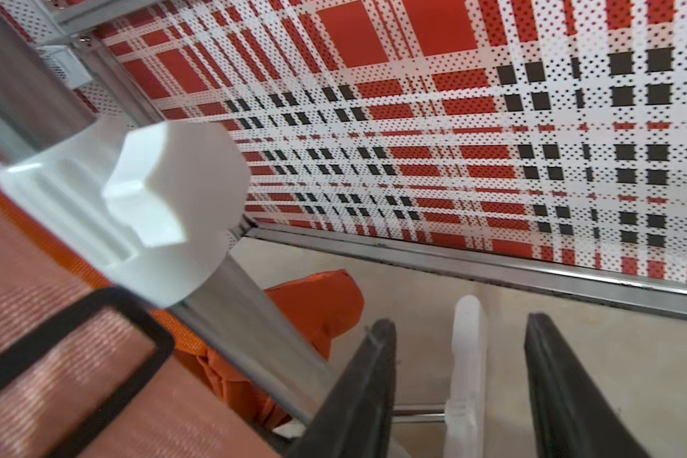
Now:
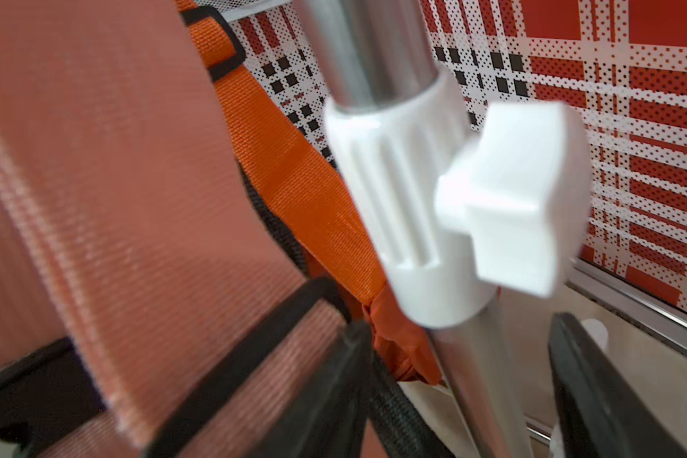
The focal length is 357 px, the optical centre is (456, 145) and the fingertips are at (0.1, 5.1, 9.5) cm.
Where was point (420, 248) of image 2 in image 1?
[116, 247]
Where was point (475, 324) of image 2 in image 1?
[209, 299]
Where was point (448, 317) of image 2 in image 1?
[175, 295]
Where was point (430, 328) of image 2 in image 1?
[169, 309]
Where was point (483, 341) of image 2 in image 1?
[228, 313]
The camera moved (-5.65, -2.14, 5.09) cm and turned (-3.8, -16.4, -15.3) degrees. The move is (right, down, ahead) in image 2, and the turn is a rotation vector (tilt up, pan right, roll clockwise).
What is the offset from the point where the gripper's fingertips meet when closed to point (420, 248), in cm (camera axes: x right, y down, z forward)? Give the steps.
In image 1: (116, 247)
Lens distortion: small
With the camera's turn undone = (116, 247) rotated by (3.8, 16.4, 15.3) degrees = (265, 143)
Shift in x = 265 - 420 = -155 px
Pixels from centre = 265 - 456 = -191 px
Depth = (focal length * move right - pixels from centre * move ahead) / shift = (357 * (-5.65) - (-191) * 5.09) / (-155) = (-2017.05 - (-972.19)) / (-155) = -1044.86 / (-155) = 6.7 cm
Right of the camera ≈ -0.7 cm
Down from the camera ≈ 1.8 cm
Offset = (right, down, depth) - fingertips = (-0.7, 1.8, 6.7) - (0.1, 5.1, 9.5) = (-0.8, -3.3, -2.8) cm
Between the fingers? no
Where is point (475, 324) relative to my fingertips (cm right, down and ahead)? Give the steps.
In image 1: (209, 299)
Lens distortion: small
With the camera's turn undone = (209, 299) rotated by (3.8, 16.4, 15.3) degrees = (318, 206)
Shift in x = 318 - 475 = -157 px
Pixels from centre = 318 - 456 = -138 px
Depth = (focal length * move right - pixels from centre * move ahead) / shift = (357 * (-5.65) - (-138) * 5.09) / (-157) = (-2017.05 - (-702.42)) / (-157) = -1314.63 / (-157) = 8.4 cm
Right of the camera ≈ 0.4 cm
Down from the camera ≈ 3.9 cm
Offset = (right, down, depth) - fingertips = (0.4, 3.9, 8.4) - (0.1, 5.1, 9.5) = (0.3, -1.2, -1.1) cm
Between the fingers? maybe
